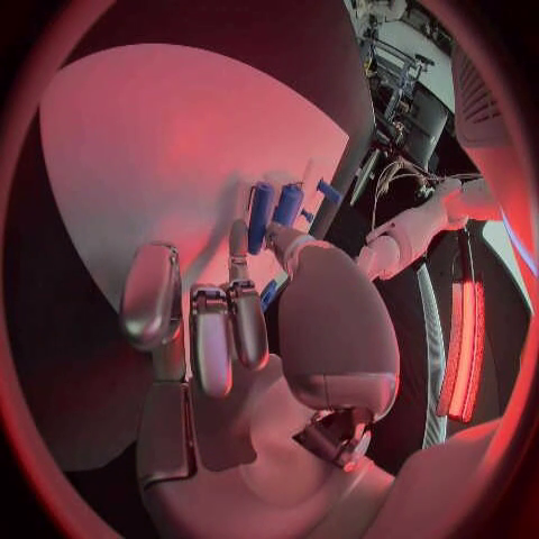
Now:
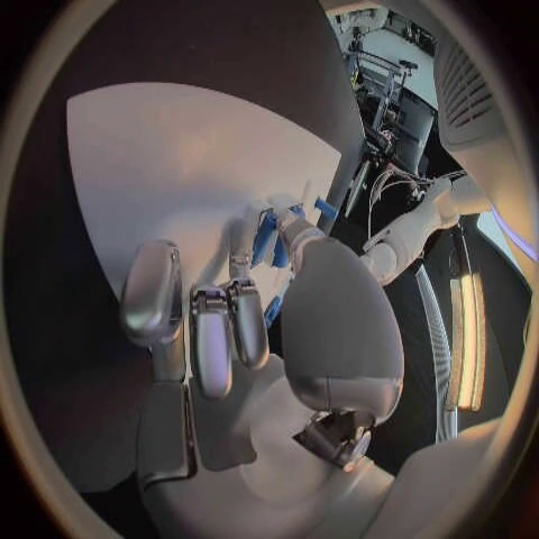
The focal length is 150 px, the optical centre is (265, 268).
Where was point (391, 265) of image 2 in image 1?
[394, 259]
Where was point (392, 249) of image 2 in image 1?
[396, 243]
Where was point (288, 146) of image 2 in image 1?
[290, 119]
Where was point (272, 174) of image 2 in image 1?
[271, 148]
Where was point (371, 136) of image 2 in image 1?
[381, 124]
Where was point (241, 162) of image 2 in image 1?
[235, 131]
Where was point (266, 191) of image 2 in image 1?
[264, 166]
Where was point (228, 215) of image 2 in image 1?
[219, 189]
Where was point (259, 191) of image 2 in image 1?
[256, 166]
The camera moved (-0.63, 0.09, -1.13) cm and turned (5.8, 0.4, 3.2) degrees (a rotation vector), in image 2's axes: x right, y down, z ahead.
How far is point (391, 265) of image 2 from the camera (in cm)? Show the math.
In image 1: (394, 259)
Lens distortion: too large to triangulate
Depth by eye ≈ 30.0 cm
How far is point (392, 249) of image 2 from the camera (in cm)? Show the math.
In image 1: (396, 243)
Lens distortion: too large to triangulate
Depth by eye ≈ 30.7 cm
